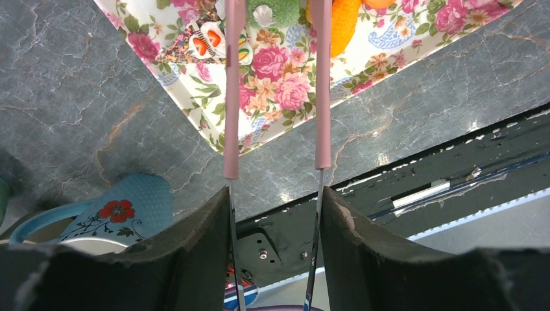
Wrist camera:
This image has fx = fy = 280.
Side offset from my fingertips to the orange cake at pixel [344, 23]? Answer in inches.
2.0 inches to the right.
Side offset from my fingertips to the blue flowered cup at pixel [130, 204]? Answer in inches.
4.7 inches to the left.
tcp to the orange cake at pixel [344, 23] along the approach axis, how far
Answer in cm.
Roughly 12.8 centimetres.
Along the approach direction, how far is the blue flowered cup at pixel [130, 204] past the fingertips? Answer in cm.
Roughly 3.6 centimetres.
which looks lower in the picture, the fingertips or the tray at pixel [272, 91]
The fingertips.
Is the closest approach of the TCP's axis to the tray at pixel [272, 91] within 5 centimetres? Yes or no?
Yes.
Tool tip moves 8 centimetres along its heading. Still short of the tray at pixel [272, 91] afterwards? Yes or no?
Yes.
